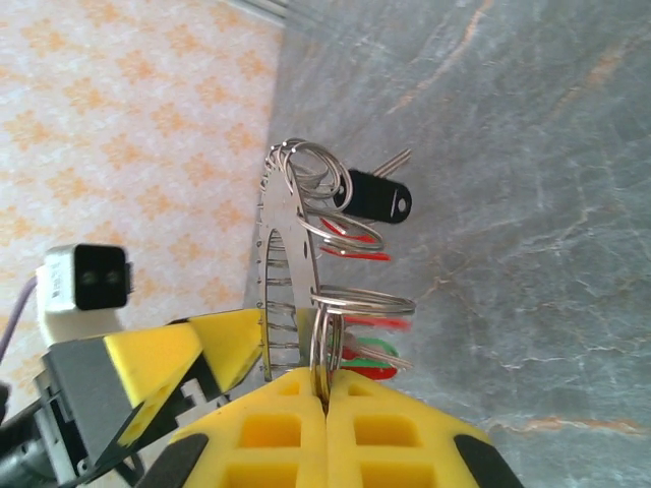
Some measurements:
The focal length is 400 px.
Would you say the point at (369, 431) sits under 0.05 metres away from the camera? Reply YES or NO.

NO.

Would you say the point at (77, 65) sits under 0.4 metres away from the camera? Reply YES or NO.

NO.

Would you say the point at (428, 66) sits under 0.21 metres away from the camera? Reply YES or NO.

NO.

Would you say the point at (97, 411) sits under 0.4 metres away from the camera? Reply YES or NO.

YES.

